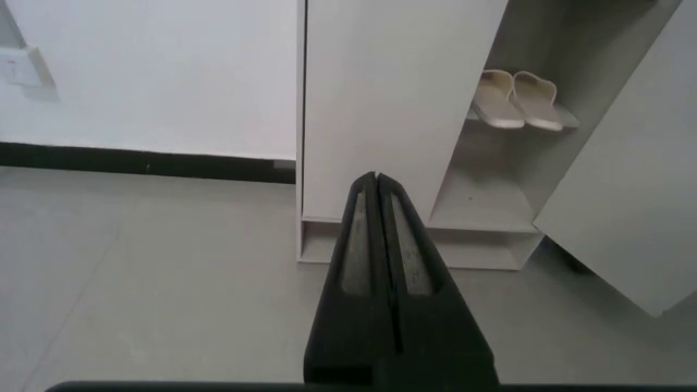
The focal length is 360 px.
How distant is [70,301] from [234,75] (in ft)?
2.026

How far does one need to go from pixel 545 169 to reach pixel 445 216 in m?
0.259

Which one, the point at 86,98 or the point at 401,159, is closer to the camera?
the point at 401,159

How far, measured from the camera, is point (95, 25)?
2.548ft

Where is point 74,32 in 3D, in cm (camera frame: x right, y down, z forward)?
(-60.6, -37.5, 78.4)

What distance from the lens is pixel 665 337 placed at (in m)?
0.839

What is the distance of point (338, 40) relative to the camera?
50.2cm

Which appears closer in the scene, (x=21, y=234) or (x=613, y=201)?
(x=613, y=201)

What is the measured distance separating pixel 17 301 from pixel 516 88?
45.12 inches

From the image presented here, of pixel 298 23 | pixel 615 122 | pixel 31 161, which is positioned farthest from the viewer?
pixel 31 161

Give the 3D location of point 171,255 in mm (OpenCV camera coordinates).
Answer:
(-421, 133, 852)

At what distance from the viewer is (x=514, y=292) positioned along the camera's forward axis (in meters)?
0.884

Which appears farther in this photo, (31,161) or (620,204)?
(31,161)

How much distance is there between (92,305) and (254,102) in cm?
58.6

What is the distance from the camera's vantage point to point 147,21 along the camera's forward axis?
2.534 ft

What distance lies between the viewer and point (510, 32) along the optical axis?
0.818 metres

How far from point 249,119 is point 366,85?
0.483 m

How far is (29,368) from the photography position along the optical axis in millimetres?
657

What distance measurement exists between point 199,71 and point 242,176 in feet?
1.046

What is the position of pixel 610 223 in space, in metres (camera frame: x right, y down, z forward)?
(0.518, 0.046, 0.687)

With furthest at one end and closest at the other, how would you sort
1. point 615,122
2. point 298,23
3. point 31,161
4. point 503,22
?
point 31,161 > point 503,22 > point 615,122 > point 298,23

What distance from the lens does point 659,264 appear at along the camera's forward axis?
63.6cm

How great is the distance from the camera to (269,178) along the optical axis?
41.56 inches
